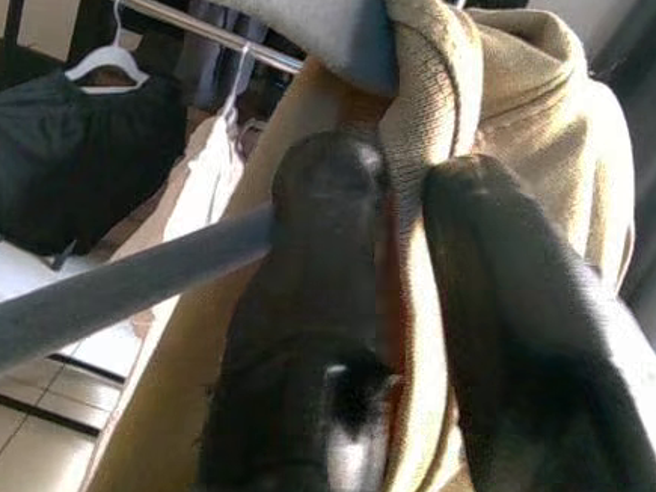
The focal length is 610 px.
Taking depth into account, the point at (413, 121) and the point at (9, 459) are 1.026 metres apart.
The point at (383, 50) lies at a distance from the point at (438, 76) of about 0.010 metres.
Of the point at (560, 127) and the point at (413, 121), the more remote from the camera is the point at (560, 127).
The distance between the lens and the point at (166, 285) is 0.094 metres.
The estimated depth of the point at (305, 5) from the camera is 0.089 metres.
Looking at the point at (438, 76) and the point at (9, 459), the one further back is the point at (9, 459).
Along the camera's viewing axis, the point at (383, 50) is 0.102 metres out.
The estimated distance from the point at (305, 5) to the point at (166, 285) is 0.048 metres.
